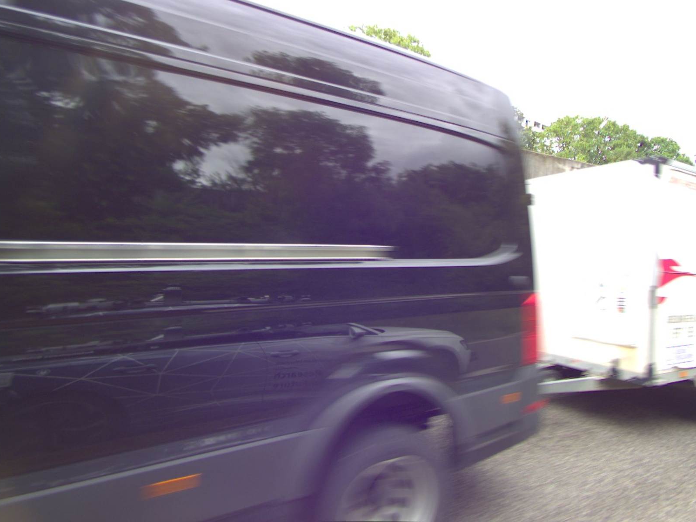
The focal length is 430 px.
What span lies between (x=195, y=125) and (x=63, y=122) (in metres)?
0.42

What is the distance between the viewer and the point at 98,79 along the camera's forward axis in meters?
1.56

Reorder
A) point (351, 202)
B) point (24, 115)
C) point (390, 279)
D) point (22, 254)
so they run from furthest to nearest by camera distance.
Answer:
1. point (351, 202)
2. point (390, 279)
3. point (24, 115)
4. point (22, 254)

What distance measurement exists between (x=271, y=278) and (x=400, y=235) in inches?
28.2

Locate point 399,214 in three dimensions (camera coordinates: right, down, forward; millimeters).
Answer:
(250, -216, 2057)

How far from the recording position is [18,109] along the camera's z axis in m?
1.44

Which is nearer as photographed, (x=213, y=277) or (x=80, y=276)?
(x=80, y=276)

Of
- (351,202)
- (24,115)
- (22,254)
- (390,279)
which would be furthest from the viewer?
(351,202)

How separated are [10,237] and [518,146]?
8.27ft

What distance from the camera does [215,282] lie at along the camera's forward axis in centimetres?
162

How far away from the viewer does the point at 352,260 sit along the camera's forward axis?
195cm

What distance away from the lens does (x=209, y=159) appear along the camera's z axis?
5.71 ft

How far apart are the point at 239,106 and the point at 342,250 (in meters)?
0.71

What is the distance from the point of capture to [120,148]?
1595 millimetres

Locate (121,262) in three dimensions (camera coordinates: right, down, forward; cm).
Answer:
(-78, 1, 152)

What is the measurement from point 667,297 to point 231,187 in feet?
14.1

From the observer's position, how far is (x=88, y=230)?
4.87 feet

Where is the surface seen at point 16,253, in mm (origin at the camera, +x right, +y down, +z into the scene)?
(-1027, -21, 1396)

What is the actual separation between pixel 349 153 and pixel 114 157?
0.92m

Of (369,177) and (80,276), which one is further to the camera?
(369,177)

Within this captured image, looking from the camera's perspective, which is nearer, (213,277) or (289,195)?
(213,277)

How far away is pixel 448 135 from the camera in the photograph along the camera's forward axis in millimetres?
2241

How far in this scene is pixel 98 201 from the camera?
1.52 meters
